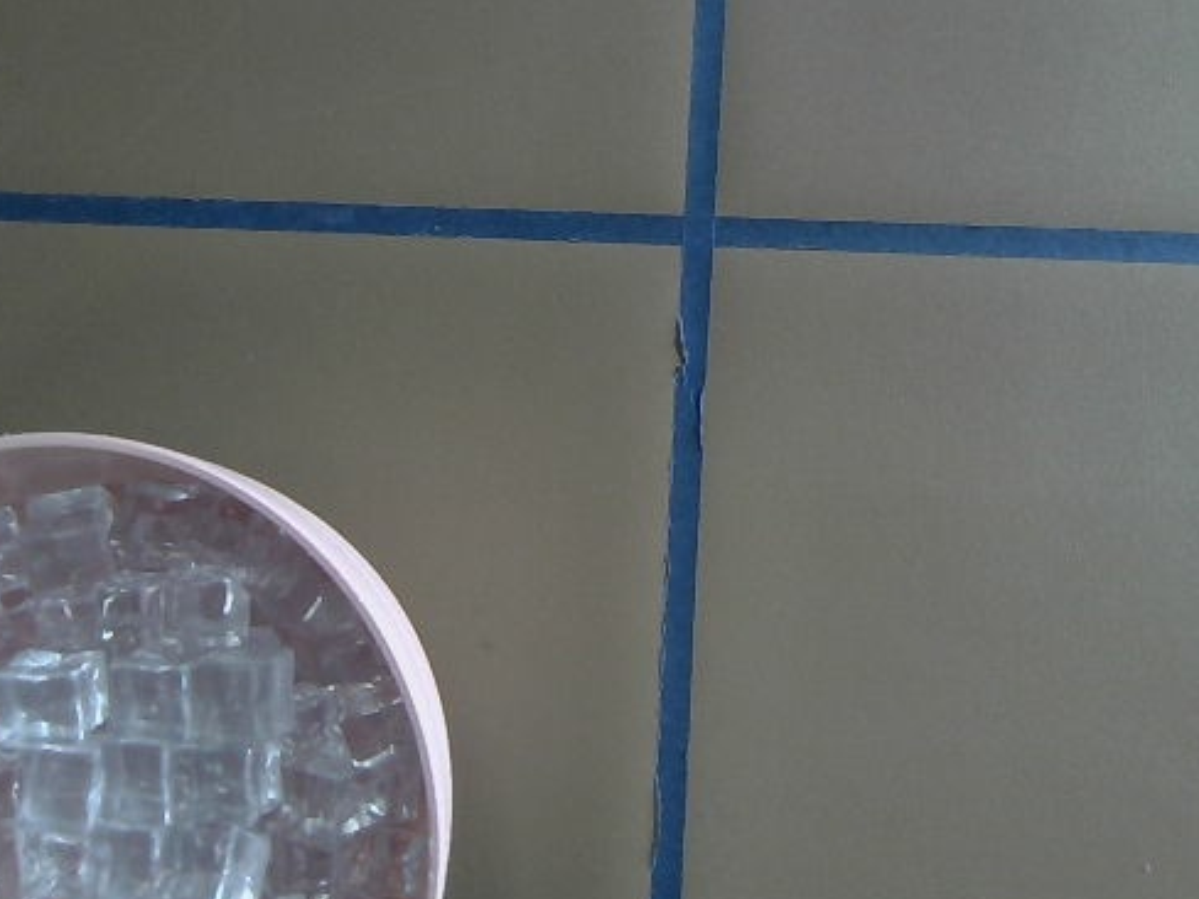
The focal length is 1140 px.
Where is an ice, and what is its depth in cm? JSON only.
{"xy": [50, 696], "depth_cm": 32.5}
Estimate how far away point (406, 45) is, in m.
0.386
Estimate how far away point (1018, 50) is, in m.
0.372
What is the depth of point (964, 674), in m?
0.368
